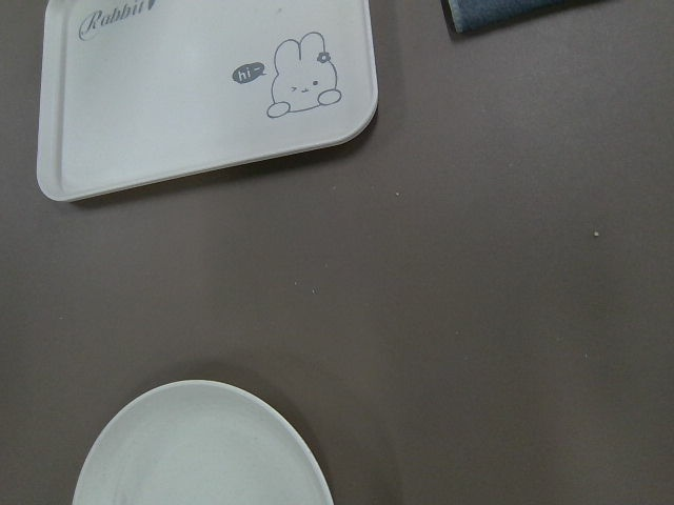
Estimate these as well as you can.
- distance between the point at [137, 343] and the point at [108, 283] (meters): 0.06
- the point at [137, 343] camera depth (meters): 0.38
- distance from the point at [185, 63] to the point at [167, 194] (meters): 0.11
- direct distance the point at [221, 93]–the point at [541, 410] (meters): 0.32
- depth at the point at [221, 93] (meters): 0.39
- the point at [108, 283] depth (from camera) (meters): 0.39
